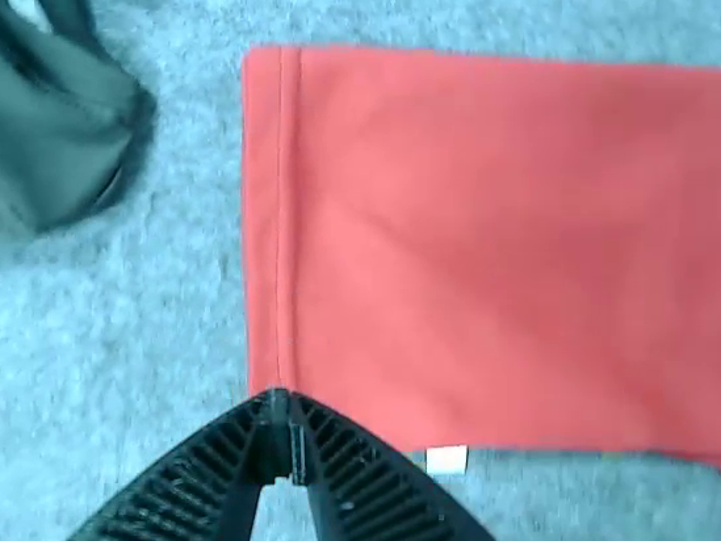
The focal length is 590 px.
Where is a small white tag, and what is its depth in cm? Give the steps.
Position in the image: (443, 460)
Endpoints: (426, 460), (466, 460)
Apparent span = 466 - 426 = 40 px
Real span ~ 1.5 cm
Distance from the camera = focal length * real span / apparent span = 590 * 1.5 / 40 = 22.1 cm
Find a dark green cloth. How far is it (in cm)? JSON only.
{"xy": [22, 112], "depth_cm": 19.6}
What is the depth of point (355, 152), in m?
0.220
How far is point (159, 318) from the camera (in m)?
0.227
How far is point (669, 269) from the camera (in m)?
0.217
